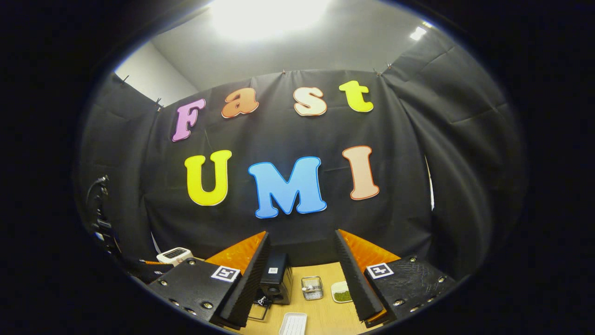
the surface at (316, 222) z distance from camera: 0.690 m
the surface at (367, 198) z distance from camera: 0.703 m
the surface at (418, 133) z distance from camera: 0.639 m
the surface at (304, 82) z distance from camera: 0.837 m
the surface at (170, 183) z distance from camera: 0.645 m
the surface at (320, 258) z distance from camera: 0.647 m
